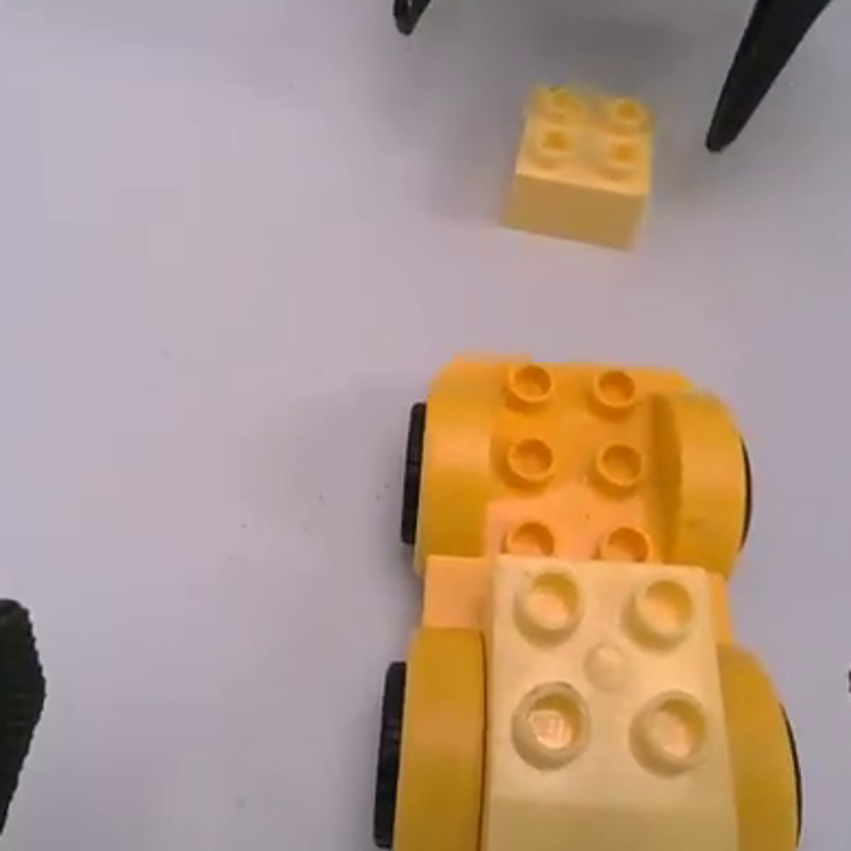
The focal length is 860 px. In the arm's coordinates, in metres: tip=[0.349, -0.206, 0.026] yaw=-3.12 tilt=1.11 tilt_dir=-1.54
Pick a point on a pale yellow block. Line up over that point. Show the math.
Pale yellow block: pixel (607, 797)
Going straight down, the gripper lands at: (452, 717)
Gap right in the picture ≈ 0.020 m
Gap up in the picture ≈ -0.010 m
Picture right, in the arm's axes = (cos(yaw), sin(yaw)) = (cos(-3.12), sin(-3.12)) = (-1.000, -0.022)
Picture up, in the arm's axes = (-sin(yaw), cos(yaw)) = (0.022, -1.000)
Move = gap right · picture right + gap up · picture up = 0.020 · (-1.000, -0.022) + (-0.010) · (0.022, -1.000) = (-0.020, 0.010) m
Target = tip + move = (0.349, -0.206) + (-0.020, 0.010) = (0.329, -0.196) m
Length of the move = √((-0.020)² + 0.010²) = 0.022 m
Lined up before the move (within 0.02 m)? 0.022 ≥ 0.02, so no
